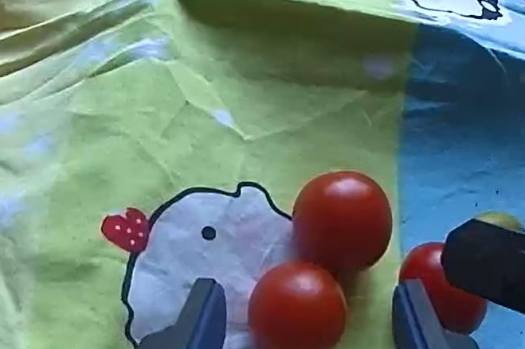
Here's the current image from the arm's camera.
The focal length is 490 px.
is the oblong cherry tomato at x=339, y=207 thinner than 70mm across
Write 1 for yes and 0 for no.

1

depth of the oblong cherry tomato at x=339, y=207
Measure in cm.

Around 15cm.

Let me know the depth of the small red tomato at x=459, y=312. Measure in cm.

Approximately 14cm.

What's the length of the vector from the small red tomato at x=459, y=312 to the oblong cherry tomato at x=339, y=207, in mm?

It's about 49mm.

